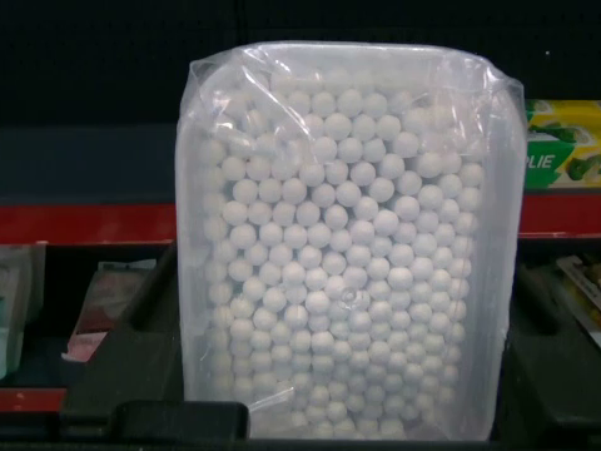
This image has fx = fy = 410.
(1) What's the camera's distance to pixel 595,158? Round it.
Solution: About 14 inches.
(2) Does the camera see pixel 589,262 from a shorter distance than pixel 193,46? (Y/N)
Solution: N.
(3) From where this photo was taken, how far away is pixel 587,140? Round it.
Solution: About 14 inches.
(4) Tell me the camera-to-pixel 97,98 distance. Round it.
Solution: About 25 inches.
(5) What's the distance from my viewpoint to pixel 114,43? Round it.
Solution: About 23 inches.
